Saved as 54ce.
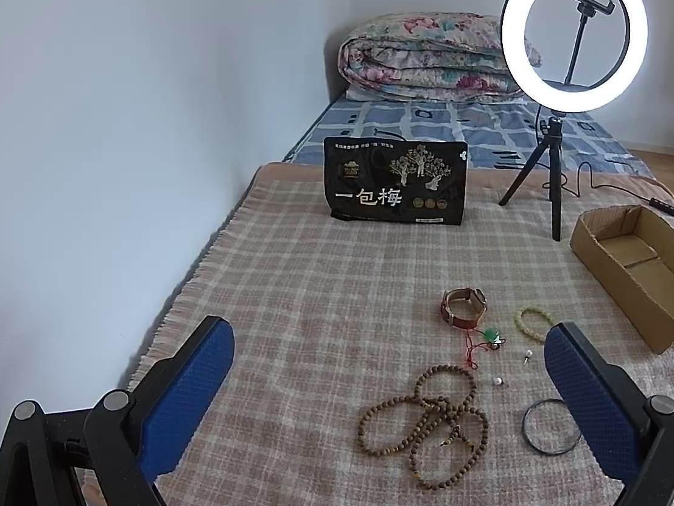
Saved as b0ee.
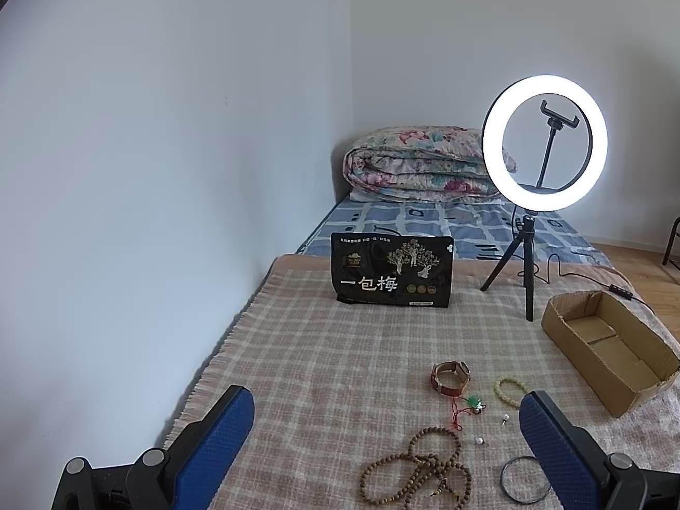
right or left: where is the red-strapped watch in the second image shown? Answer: Right.
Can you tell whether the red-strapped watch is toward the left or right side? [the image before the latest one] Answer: Right.
